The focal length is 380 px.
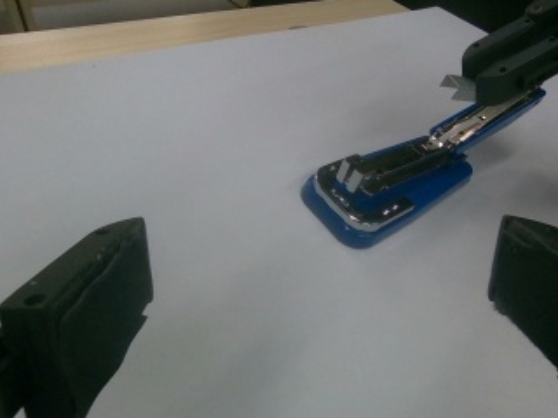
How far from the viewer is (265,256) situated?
0.674 ft

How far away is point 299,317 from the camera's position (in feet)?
0.61

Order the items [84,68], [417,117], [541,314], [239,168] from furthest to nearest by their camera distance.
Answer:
[417,117], [84,68], [239,168], [541,314]

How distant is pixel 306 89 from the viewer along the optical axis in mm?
331

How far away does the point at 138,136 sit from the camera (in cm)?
24.9

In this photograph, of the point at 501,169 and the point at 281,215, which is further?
the point at 501,169

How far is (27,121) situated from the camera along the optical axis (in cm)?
24.0

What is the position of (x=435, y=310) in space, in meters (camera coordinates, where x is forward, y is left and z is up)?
(0.202, -0.084, -0.055)

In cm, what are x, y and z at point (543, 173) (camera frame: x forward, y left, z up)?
(31.4, -22.2, 3.0)

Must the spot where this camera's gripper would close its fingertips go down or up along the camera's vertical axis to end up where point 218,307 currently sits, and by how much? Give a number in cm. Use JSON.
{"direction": "down", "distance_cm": 3.9}

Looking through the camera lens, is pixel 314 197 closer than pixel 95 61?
Yes

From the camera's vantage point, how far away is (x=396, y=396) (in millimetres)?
168

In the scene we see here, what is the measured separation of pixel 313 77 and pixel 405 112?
0.09m

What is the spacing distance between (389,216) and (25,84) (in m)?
0.26

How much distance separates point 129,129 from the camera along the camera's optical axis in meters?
0.25

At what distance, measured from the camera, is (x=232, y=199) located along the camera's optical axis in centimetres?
22.9

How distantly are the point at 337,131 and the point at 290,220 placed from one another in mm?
106

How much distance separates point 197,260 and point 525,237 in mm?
151

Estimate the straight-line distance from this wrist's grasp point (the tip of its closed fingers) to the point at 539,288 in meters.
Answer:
0.06

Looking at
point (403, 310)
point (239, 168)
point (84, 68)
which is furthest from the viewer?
point (84, 68)

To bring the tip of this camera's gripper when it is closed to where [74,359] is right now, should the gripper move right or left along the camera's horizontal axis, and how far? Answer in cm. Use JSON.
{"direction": "left", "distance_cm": 4.5}

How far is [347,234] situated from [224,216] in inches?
2.83

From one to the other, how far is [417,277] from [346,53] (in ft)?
0.90

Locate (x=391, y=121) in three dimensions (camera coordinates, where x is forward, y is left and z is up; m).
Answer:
(0.323, -0.096, 0.075)

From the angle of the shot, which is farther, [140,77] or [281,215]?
[140,77]

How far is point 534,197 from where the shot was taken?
11.34 inches

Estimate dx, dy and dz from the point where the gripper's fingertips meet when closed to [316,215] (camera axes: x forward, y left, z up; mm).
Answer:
(117, -13, 4)
